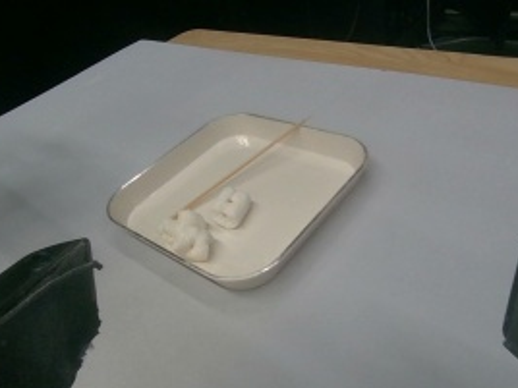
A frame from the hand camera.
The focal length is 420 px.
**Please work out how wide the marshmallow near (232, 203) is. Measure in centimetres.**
2.4

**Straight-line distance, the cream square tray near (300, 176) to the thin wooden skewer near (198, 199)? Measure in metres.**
0.078

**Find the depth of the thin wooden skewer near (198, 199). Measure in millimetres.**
315

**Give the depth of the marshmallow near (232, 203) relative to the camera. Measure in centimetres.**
28.7

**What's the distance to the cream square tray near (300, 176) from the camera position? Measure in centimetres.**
30.9

